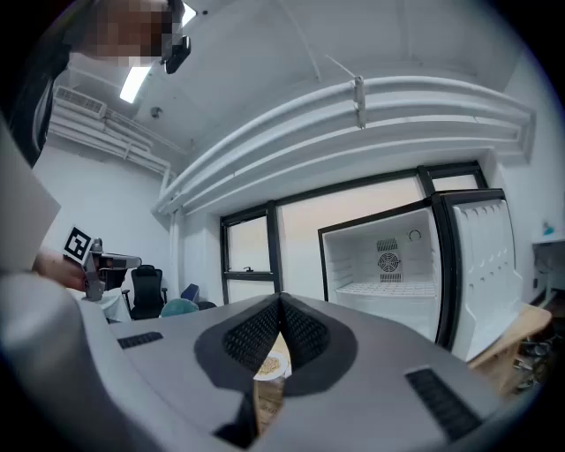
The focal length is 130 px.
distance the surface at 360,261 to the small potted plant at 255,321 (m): Small potted plant not visible.
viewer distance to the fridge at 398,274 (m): 0.4
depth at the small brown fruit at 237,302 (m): No small brown fruit in this image.
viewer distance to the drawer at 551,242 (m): No drawer in this image.
